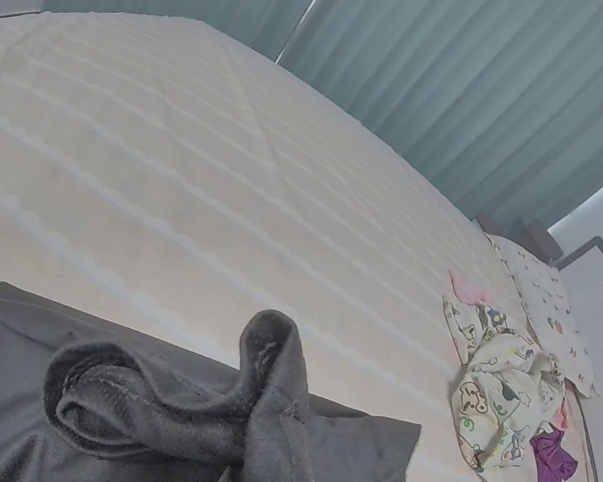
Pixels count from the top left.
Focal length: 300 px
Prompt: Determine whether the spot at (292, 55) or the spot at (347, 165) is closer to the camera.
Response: the spot at (347, 165)

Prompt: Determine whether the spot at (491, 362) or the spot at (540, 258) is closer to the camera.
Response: the spot at (491, 362)

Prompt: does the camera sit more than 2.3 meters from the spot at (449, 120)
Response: no

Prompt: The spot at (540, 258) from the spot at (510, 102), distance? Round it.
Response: 0.8 meters

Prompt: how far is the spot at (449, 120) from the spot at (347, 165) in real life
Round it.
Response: 1.1 meters

